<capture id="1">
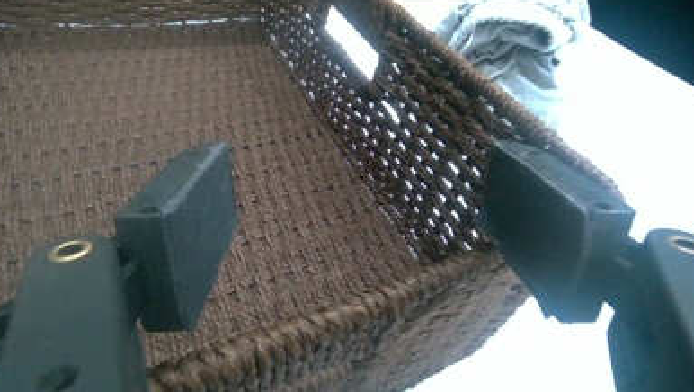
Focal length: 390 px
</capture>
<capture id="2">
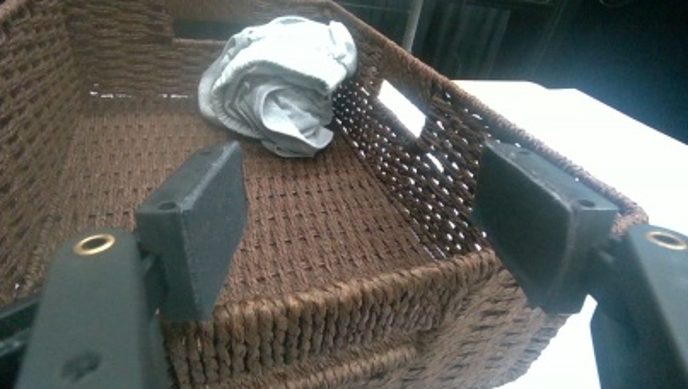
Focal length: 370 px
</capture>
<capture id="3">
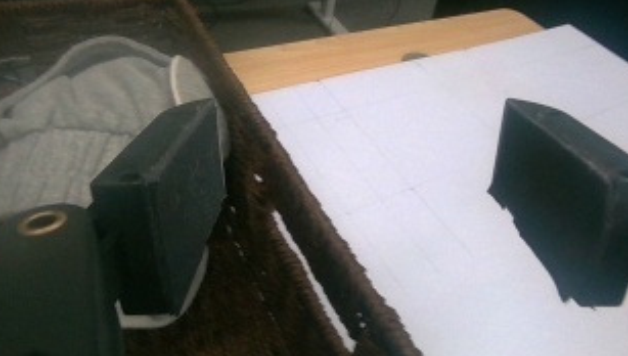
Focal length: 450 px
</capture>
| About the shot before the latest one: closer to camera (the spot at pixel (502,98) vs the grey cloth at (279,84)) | grey cloth at (279,84) |
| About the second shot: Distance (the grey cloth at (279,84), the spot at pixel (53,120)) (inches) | 6.9 |
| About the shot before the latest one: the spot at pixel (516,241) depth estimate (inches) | 3.6 |
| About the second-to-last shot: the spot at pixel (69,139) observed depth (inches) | 12.4 |
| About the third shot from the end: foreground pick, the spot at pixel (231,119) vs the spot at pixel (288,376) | spot at pixel (288,376) |
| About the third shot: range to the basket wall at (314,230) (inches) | 6.6 |
